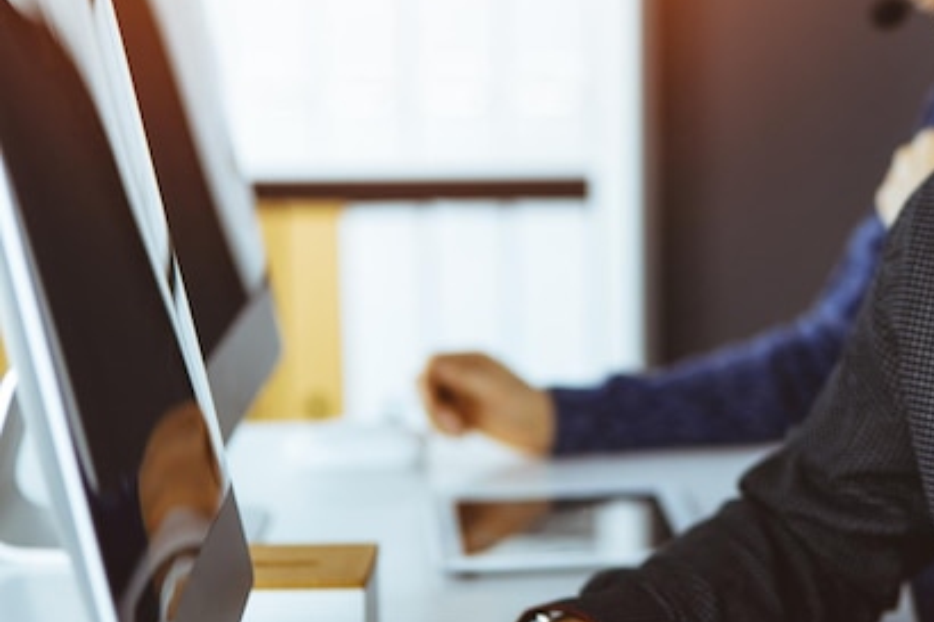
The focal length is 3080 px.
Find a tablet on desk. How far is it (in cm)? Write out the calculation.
Location: (550, 532)
Opposite edges: (438, 536), (670, 527)
Span in the image = √((670 − 438)² + (536 − 527)²) = 232 px
True span ≈ 20.7 cm
Distance from the camera = focal length × true span / span in the image = 3080 × 20.7 / 232 = 274.8 cm
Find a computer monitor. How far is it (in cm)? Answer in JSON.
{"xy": [183, 121], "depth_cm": 261.9}
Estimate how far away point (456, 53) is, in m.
3.833
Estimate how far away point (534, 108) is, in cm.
386.7
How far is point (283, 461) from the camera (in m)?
3.004
